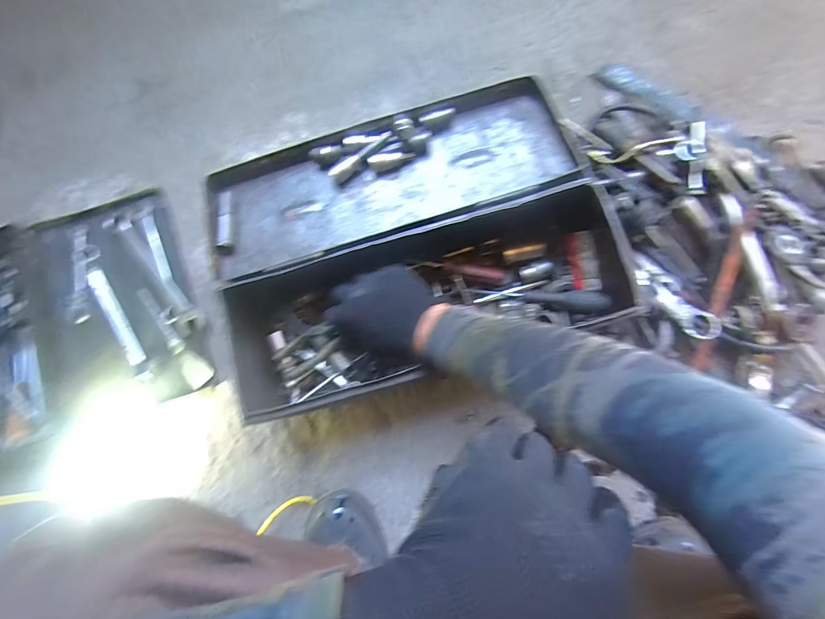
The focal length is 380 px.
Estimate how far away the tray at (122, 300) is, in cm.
57.2
